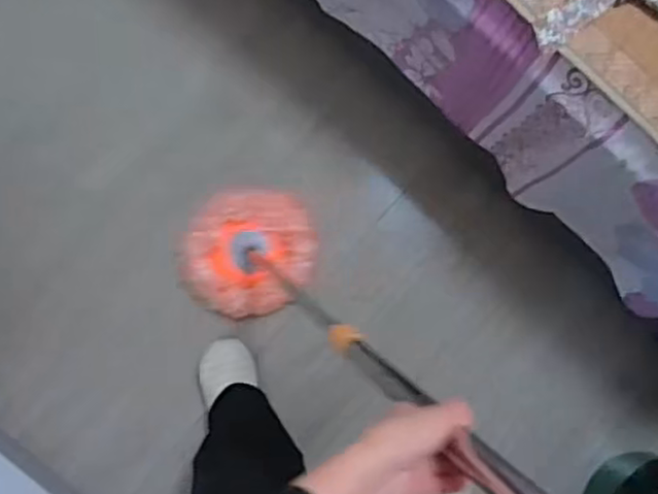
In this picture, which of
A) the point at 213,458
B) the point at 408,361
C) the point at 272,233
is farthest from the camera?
the point at 408,361

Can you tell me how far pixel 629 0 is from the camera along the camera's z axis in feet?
2.58

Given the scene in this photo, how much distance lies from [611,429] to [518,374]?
0.674 ft

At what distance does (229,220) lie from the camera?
1218 mm

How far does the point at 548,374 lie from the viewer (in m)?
1.34

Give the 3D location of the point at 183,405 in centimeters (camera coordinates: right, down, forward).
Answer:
(-28.4, 32.0, 141.6)

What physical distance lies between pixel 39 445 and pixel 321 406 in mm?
521

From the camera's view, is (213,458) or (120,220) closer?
(213,458)

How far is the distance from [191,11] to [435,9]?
66.5cm

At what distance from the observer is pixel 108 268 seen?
145.4 cm

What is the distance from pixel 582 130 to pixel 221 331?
870mm

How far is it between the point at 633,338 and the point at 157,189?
3.196 ft

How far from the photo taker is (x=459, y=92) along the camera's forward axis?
100.5cm

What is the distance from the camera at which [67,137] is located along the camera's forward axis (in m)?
1.43

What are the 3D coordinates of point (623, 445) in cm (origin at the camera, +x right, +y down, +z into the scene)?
(57.1, 38.4, 128.4)

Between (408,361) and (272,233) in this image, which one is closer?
(272,233)

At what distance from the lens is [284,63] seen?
1.36 m

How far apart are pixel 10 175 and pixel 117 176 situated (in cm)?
19.1

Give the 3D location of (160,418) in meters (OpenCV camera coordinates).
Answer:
(-0.327, 0.340, 1.400)

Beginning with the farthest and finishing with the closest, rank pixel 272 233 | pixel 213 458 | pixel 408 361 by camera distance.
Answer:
pixel 408 361 > pixel 272 233 > pixel 213 458

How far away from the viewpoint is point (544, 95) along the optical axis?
84.9cm

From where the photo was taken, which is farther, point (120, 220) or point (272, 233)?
point (120, 220)

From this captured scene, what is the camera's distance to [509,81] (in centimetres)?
86.4
